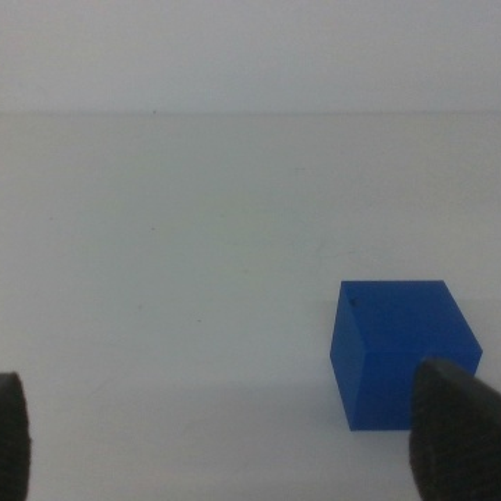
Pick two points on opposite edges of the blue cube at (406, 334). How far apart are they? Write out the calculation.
True size ≈ 6.8 cm
Opposite edges: (406, 281), (406, 429)
Size in pixels = 429 - 281 = 148 px
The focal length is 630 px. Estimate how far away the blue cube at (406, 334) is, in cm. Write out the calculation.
Depth = focal length · true size / size in pixels = 630 · 6.8 / 148 = 28.9 cm
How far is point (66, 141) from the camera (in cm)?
57.4
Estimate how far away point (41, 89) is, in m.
0.60
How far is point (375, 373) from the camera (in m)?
0.27
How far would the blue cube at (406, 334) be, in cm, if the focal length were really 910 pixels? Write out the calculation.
Depth = focal length · true size / size in pixels = 910 · 6.8 / 148 = 41.8 cm
